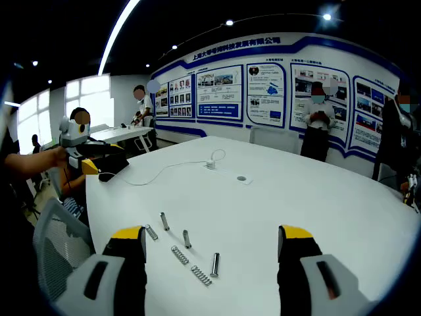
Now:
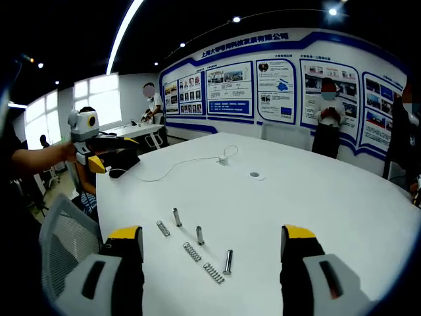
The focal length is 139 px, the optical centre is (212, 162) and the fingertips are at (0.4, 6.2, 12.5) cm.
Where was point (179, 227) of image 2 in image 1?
[167, 231]
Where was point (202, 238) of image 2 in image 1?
[189, 242]
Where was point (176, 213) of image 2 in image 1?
[163, 217]
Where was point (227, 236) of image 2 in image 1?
[214, 239]
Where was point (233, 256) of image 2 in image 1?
[220, 259]
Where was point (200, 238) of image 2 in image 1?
[188, 242]
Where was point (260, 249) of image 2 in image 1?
[248, 252]
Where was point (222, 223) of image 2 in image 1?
[208, 227]
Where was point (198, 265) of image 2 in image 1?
[186, 268]
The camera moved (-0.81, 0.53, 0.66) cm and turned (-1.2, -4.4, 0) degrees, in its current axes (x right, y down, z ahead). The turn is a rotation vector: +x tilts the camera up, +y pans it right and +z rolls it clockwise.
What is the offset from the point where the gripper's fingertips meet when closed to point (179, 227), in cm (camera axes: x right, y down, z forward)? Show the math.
In image 1: (167, 231)
Lens distortion: too large to triangulate
Depth ~ 33.0 cm
Right of the camera ~ -8.7 cm
Down from the camera ~ 16.9 cm
Offset = (right, down, depth) - fingertips = (-8.7, 16.9, 33.0) - (0.4, 6.2, 12.5) = (-9.1, 10.7, 20.5) cm
Between the fingers? no
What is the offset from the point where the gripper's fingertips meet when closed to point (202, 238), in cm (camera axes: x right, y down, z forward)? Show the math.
In image 1: (189, 242)
Lens distortion: too large to triangulate
Depth ~ 27.4 cm
Right of the camera ~ -2.4 cm
Down from the camera ~ 16.7 cm
Offset = (right, down, depth) - fingertips = (-2.4, 16.7, 27.4) - (0.4, 6.2, 12.5) = (-2.8, 10.5, 14.9) cm
Between the fingers? no
